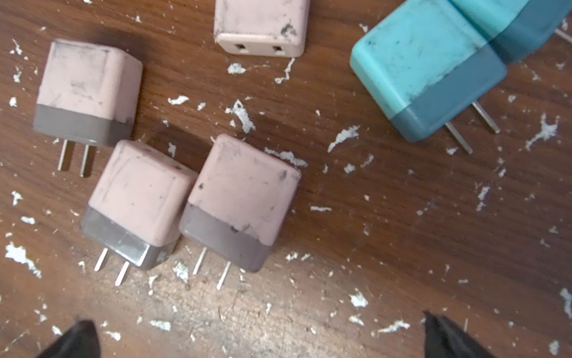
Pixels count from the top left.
- distance from camera to the point at (223, 179) (cm): 15
- distant one of the point at (512, 121), the point at (445, 35): point at (512, 121)
- point-to-point distance the point at (445, 35)–the point at (512, 121) (cm): 5
